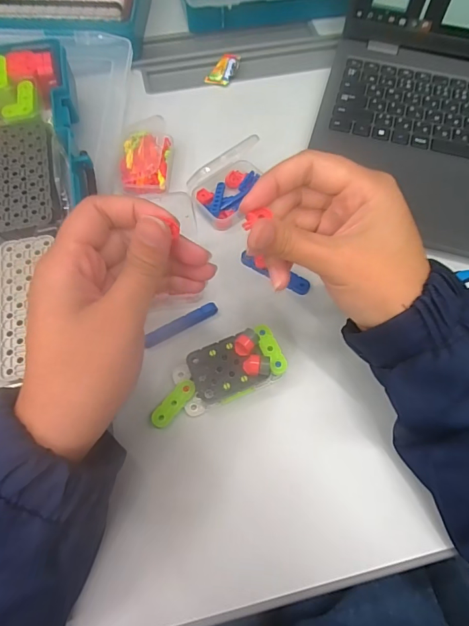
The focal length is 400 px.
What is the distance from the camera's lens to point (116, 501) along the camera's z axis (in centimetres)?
26.4

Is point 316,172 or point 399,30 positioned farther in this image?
point 399,30

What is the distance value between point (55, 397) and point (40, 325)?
0.03 meters

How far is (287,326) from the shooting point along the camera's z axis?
0.31m

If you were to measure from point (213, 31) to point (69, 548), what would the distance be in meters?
0.51

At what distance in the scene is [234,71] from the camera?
0.43 m

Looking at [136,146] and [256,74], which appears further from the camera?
[256,74]

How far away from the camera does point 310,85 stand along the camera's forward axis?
41.2 centimetres

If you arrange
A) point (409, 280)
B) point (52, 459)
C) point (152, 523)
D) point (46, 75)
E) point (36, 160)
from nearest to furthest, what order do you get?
1. point (52, 459)
2. point (409, 280)
3. point (152, 523)
4. point (36, 160)
5. point (46, 75)

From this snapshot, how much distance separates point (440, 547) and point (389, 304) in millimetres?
164

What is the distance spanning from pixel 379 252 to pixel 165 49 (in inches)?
15.44

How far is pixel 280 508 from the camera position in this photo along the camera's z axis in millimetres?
265

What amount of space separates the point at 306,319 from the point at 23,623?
0.24m

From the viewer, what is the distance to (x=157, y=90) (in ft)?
1.38

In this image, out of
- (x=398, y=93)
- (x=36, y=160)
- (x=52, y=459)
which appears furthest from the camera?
(x=398, y=93)

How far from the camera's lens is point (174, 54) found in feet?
1.48

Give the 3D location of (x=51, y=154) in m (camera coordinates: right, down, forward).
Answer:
(-0.142, -0.122, 0.314)

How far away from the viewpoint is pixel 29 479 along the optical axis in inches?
6.69

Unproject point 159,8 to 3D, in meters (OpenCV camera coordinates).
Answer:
(-0.089, -0.359, 0.477)

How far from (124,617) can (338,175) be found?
0.28 m

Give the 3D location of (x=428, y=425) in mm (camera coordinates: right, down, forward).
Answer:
(106, 61, 222)

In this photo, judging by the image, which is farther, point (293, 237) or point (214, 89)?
point (214, 89)

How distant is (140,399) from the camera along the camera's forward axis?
288mm
